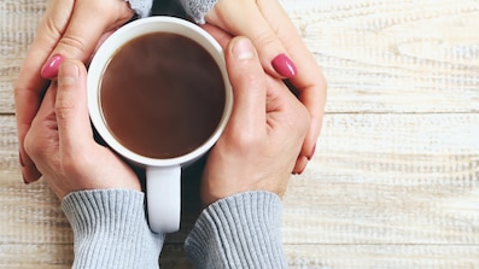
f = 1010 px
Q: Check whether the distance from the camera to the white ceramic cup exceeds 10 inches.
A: Yes
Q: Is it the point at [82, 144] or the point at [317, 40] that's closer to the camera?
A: The point at [82, 144]
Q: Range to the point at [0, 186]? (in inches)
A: Around 26.3 inches
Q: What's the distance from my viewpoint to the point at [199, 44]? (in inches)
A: Around 23.4 inches
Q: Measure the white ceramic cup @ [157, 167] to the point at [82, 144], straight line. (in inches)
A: Around 1.8 inches
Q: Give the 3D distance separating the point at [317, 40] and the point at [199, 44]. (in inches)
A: Around 4.6 inches
